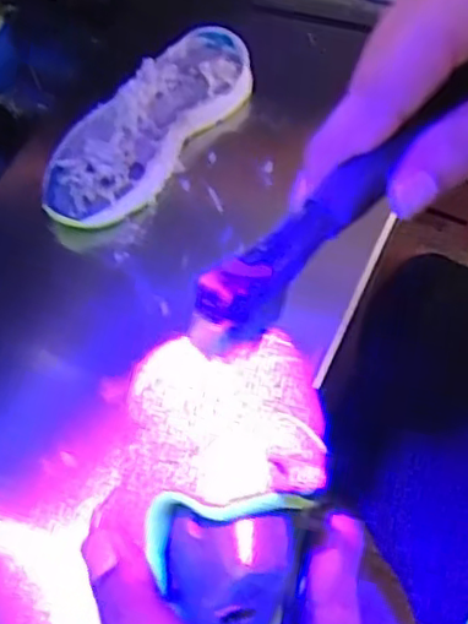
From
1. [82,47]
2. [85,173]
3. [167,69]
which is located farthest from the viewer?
[82,47]

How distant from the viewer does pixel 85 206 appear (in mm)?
497

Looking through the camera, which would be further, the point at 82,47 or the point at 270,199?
the point at 82,47

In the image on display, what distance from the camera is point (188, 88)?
538mm

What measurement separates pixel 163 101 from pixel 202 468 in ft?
1.234

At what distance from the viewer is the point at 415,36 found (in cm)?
25.7

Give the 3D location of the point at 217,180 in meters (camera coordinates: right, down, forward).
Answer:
(-0.011, -0.086, 0.527)

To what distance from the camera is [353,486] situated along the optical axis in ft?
2.026

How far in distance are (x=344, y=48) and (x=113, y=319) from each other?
28.4 cm

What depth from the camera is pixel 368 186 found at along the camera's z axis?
10.15 inches

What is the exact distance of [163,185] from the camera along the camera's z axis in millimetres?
524

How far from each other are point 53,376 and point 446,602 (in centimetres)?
33.3

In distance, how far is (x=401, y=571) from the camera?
0.578m

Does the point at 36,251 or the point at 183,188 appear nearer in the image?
the point at 183,188

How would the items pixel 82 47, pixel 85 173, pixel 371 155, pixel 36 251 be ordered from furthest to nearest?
pixel 82 47 → pixel 36 251 → pixel 85 173 → pixel 371 155

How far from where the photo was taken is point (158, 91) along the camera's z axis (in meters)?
0.537

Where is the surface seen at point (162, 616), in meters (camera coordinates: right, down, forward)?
(-0.021, 0.089, 0.236)

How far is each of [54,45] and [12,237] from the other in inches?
6.57

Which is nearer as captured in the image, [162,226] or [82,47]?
[162,226]

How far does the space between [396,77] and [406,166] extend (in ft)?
0.092

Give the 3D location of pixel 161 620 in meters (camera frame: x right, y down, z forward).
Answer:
(-0.021, 0.090, 0.235)

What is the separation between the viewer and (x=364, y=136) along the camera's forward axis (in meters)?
0.254

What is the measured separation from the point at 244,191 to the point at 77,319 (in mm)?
180
